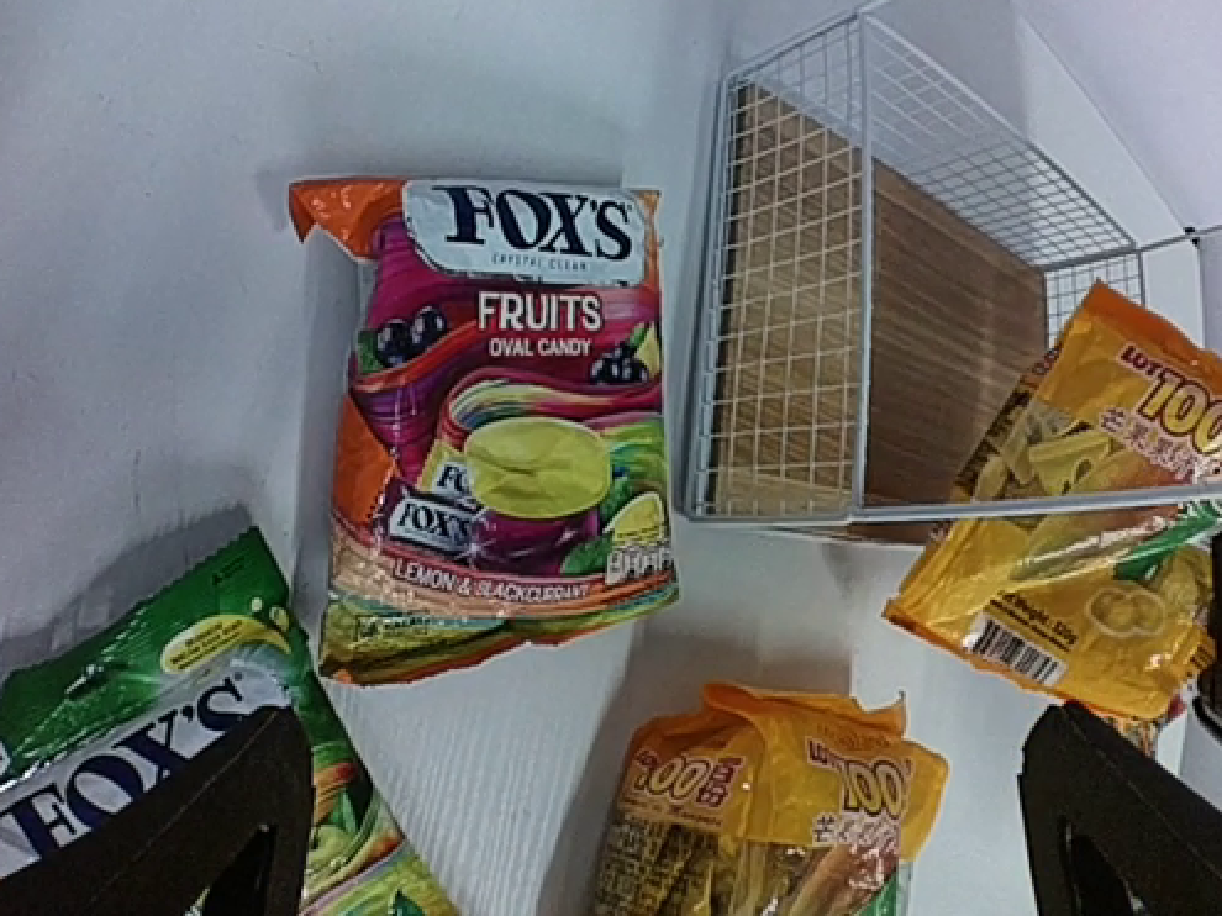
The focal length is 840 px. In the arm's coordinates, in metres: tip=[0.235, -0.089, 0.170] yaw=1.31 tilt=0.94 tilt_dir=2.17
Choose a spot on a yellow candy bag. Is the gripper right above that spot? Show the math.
Yellow candy bag: pixel (773, 818)
Spot straight below the gripper: (293, 619)
Offset right in the image ≈ 0.134 m
Offset up in the image ≈ -0.069 m
Image right, in the arm's axes = (cos(yaw), sin(yaw)) = (cos(1.31), sin(1.31)) = (0.258, 0.966)
Image up, in the arm's axes = (-sin(yaw), cos(yaw)) = (-0.966, 0.258)
Move = offset right · image right + offset up · image up = 0.134 · (0.258, 0.966) + (-0.069) · (-0.966, 0.258) = (0.101, 0.112) m
Target = tip + move = (0.235, -0.089) + (0.101, 0.112) = (0.336, 0.023) m
Distance to move = √(0.101² + 0.112²) = 0.151 m
Lined up (within 0.02 m)? 0.151 ≥ 0.02, so no
